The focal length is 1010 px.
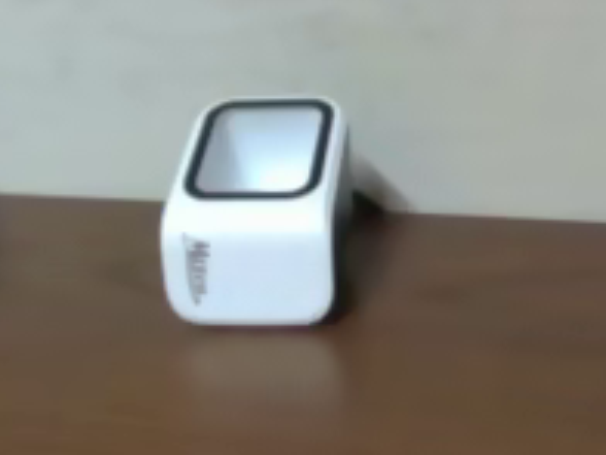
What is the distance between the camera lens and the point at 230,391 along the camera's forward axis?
1.547ft

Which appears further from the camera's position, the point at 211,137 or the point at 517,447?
the point at 211,137

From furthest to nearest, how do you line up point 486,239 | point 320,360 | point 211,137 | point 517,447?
point 486,239, point 211,137, point 320,360, point 517,447

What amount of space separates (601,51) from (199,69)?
24.8cm

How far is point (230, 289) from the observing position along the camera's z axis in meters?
0.511

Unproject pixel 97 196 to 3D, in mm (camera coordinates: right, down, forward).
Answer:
(-140, -19, 720)

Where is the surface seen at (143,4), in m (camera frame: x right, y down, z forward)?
(-0.096, -0.135, 0.650)

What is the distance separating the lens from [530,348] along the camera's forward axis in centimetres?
48.2

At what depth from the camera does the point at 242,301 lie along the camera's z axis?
513mm

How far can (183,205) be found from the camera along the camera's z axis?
511 millimetres

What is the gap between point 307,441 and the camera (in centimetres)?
42.8

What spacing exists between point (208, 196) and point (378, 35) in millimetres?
165

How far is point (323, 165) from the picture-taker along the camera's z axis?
0.521 metres

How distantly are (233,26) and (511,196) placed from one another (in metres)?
0.200

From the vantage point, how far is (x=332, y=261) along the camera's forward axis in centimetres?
50.2

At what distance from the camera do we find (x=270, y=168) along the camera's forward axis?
1.722ft

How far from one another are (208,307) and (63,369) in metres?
0.077

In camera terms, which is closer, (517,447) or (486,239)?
(517,447)

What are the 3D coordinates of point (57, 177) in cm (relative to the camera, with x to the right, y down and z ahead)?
(-16.8, -3.2, 72.3)

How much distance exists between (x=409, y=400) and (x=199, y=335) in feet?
0.418

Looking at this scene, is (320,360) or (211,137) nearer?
(320,360)

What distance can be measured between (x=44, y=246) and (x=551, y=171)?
0.320m

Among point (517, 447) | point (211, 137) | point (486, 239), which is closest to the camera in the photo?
point (517, 447)
